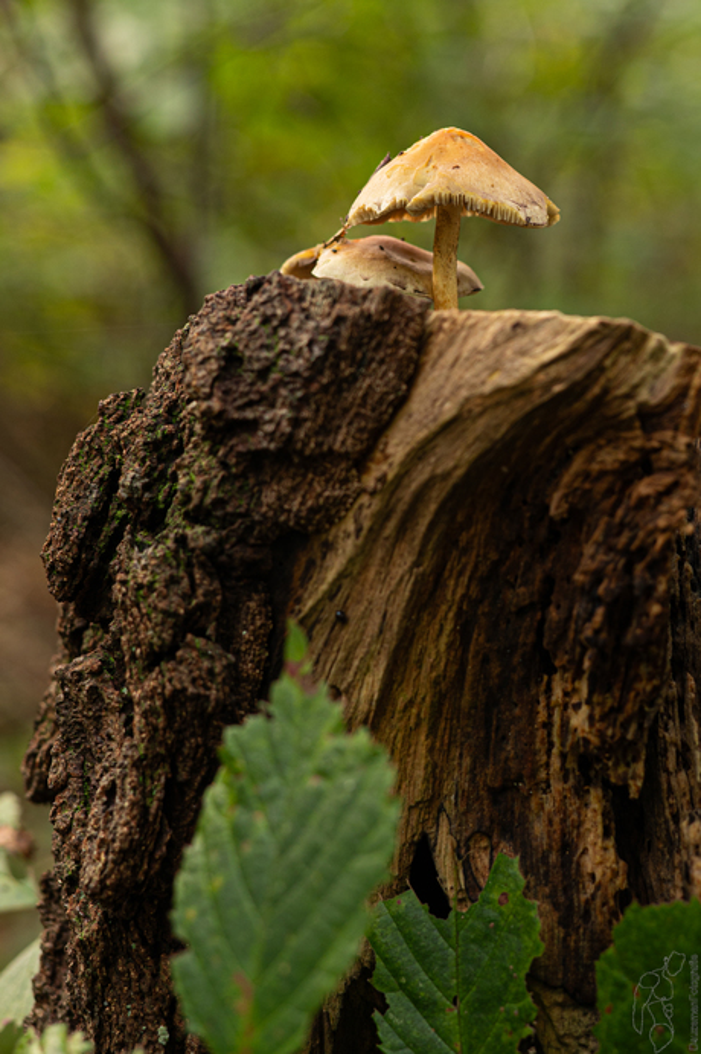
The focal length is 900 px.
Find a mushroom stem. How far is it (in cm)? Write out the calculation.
Location: (445, 257)
Endpoints: (444, 307), (448, 205)
Apparent span = √((448 - 444)² + (307 - 205)²) = 102 px
Real span ≈ 2.3 cm
Depth = focal length · real span / apparent span = 900 · 2.3 / 102 = 20.3 cm
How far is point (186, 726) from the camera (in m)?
0.158
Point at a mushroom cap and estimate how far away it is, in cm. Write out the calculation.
Location: (451, 185)
Endpoints: (366, 183), (556, 206)
Apparent span = √((556 - 366)² + (206 - 183)²) = 191 px
Real span ≈ 4.0 cm
Depth = focal length · real span / apparent span = 900 · 4.0 / 191 = 18.8 cm
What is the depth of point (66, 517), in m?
0.177
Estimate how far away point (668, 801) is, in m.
0.165
